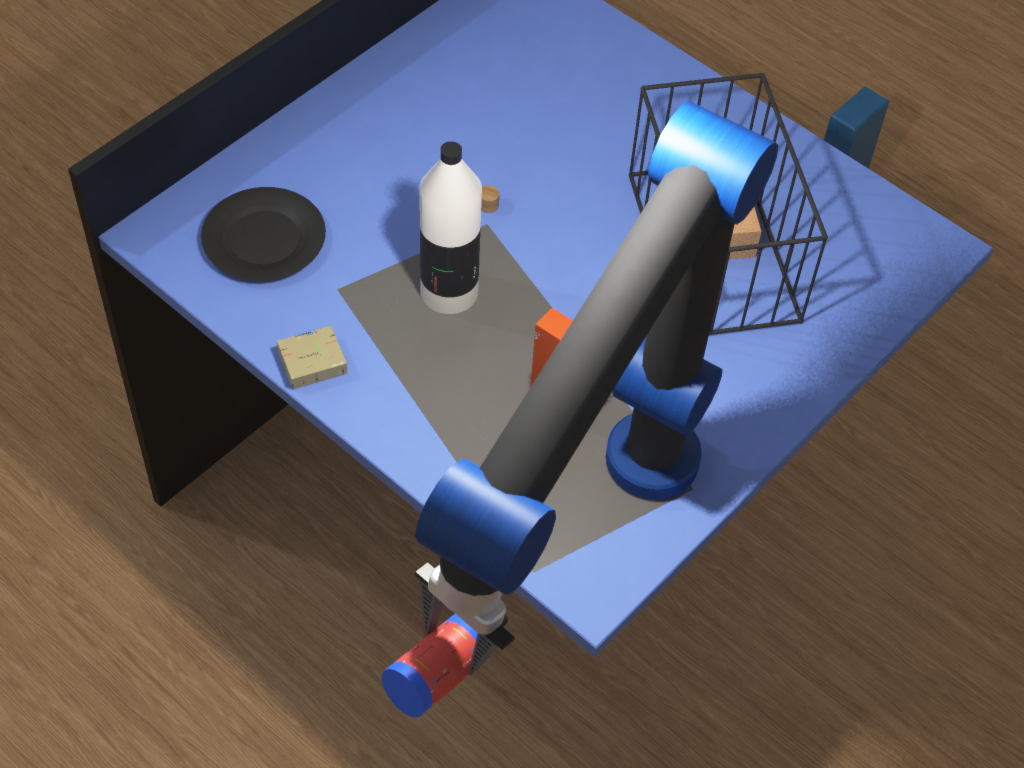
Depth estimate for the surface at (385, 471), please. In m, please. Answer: Somewhere near 2.35 meters.
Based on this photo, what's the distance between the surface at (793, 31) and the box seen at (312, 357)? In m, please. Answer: It comes to 2.07 meters.
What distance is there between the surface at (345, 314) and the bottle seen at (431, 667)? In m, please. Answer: About 0.79 meters apart.
